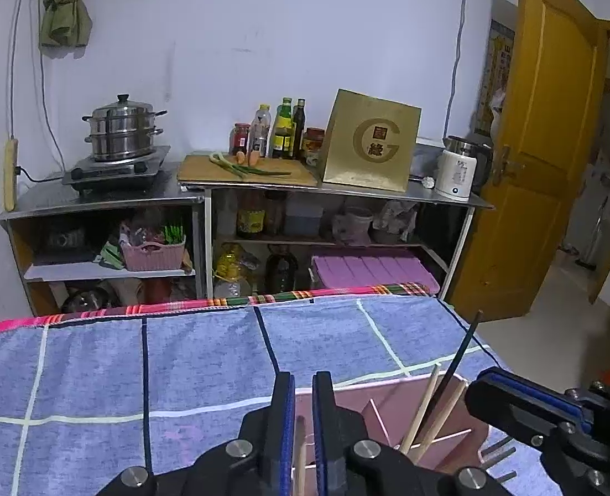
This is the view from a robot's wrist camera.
Input: Relative to the camera, is point (292, 254) nearer than point (481, 412)?
A. Yes B. No
Output: B
Input: Please tell me the depth of point (452, 297) as seen from the camera.
A. 153 centimetres B. 71 centimetres
Output: A
Input: Which is nearest the camera out of point (383, 32) and point (109, 271)?
A. point (383, 32) B. point (109, 271)
Output: B
